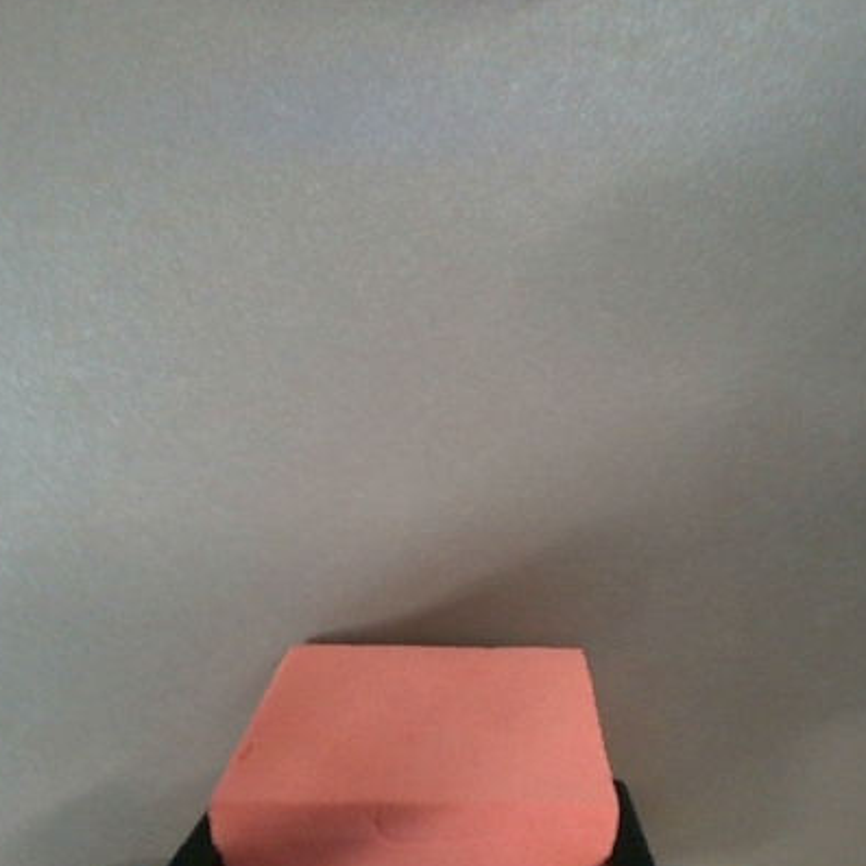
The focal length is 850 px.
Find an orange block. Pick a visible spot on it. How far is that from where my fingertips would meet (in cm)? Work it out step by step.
Where the fingertips would meet: at (427, 843), depth ≈ 16.4 cm
Orange block: at (417, 810), depth ≈ 11.9 cm
Ahead = object depth − fingertip depth = 11.9 − 16.4 = -4.5 cm
Right of the fingertips ≈ 0.2 cm
Down from the fingertips ≈ -2.2 cm
Straight-line distance = √(ahead² + right² + down²) = √((-4.5)² + 0.2² + (-2.2)²) = 5.0 cm
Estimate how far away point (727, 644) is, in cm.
17.9
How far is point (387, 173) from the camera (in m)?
0.157
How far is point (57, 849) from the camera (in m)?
0.193
